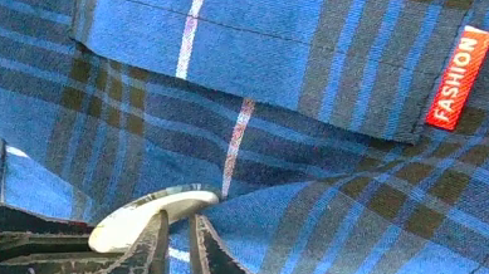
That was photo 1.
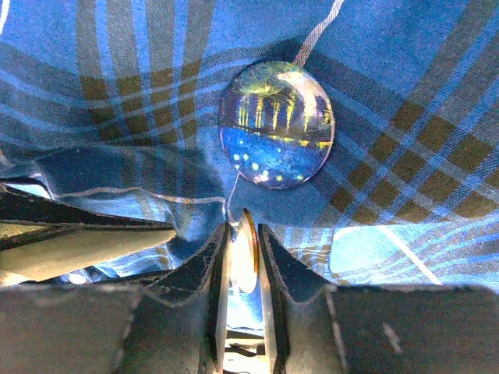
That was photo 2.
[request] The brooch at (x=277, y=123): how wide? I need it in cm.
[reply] 4.0
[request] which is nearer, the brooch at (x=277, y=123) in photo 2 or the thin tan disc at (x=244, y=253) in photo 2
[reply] brooch
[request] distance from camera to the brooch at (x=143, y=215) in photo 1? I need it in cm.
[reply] 14.3
